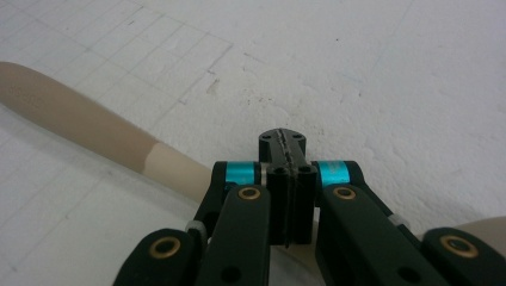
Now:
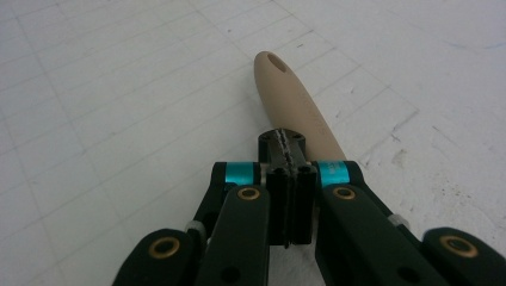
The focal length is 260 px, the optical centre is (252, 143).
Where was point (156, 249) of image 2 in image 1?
on the gripper
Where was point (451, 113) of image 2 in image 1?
[261, 38]
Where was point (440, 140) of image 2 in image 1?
[250, 62]
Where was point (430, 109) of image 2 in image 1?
[243, 40]
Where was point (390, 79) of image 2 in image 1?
[210, 26]
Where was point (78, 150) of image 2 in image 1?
out of view
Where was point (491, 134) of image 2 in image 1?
[293, 45]
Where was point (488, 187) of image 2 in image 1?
[287, 87]
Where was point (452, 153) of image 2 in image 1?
[259, 69]
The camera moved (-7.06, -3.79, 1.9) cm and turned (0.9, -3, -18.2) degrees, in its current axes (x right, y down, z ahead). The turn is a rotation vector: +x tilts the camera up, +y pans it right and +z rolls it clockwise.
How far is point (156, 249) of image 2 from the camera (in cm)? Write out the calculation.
In image 1: it moves with the camera, so can't triangulate
Estimated depth ≈ 5.5 cm
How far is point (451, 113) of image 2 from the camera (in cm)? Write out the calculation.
In image 1: (261, 38)
Lens distortion: small
Without the rotation = (261, 38) rotated by (-0.9, 3, 18.2) degrees = (306, 52)
Disparity in x = 306 - 451 = -145 px
Pixels from centre = 306 - 252 = 54 px
Depth = (focal length · move right - pixels from centre · move ahead) / disparity = (260 · (-7.06) - 54 · 1.9) / (-145) = (-1835.6 - 102.6) / (-145) = -1938.2 / (-145) = 13.4 cm
